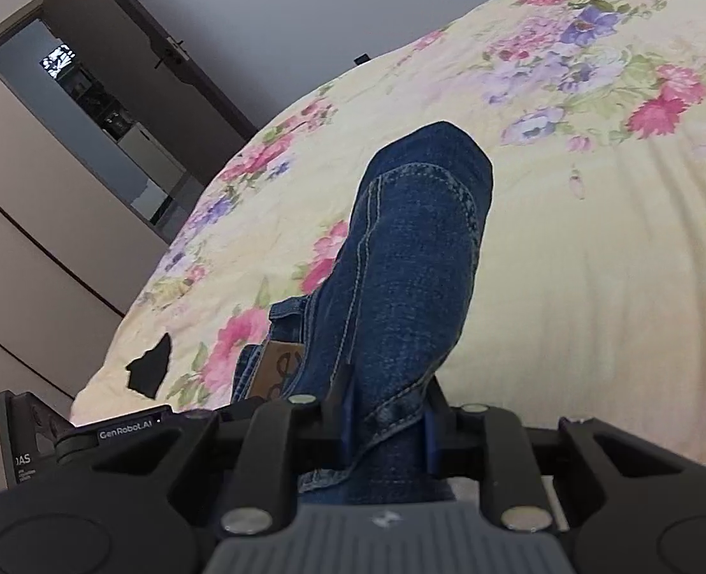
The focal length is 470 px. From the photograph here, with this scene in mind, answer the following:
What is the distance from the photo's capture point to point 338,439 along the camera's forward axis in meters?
0.092

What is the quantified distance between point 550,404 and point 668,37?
474 mm

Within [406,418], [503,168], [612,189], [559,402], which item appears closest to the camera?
[406,418]

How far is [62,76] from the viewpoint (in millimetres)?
3885

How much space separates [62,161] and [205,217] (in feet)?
4.193

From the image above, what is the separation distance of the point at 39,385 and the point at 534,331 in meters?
1.913

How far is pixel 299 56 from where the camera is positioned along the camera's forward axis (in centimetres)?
226.6

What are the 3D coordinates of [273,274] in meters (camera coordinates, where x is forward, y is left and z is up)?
(0.675, 0.114, 0.017)

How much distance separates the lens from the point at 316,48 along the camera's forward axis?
2196mm

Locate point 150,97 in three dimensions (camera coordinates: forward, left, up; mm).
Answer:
(2563, 1257, 1138)

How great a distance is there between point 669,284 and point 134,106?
315.0 cm

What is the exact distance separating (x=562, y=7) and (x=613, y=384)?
0.671 meters

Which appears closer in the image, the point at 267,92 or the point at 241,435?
the point at 241,435

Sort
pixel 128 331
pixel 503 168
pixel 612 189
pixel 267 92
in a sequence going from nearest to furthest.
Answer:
pixel 612 189
pixel 503 168
pixel 128 331
pixel 267 92

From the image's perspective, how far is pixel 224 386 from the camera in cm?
58.1

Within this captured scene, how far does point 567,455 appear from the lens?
0.258 feet

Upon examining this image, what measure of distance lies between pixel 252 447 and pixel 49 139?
2274 millimetres

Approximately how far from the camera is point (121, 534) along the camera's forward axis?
2.03 inches

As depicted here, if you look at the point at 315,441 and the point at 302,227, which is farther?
the point at 302,227

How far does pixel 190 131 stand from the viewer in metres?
2.697

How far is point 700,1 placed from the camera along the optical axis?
1.375 feet

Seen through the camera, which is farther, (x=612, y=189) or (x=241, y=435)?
(x=612, y=189)

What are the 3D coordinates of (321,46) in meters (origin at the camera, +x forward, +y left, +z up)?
(2.181, 0.175, 1.202)
